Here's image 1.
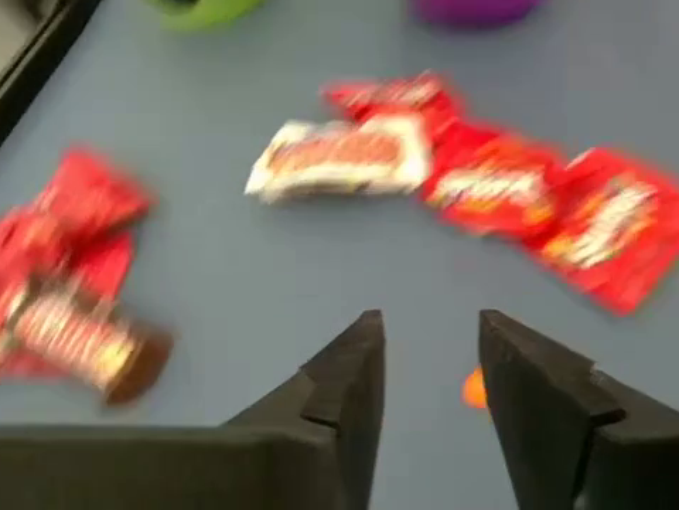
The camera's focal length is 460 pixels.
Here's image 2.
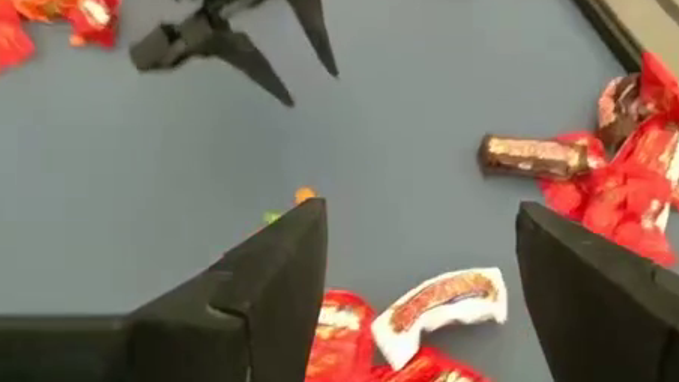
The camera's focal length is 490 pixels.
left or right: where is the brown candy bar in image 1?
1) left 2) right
1) left
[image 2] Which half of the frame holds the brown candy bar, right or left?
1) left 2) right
2) right
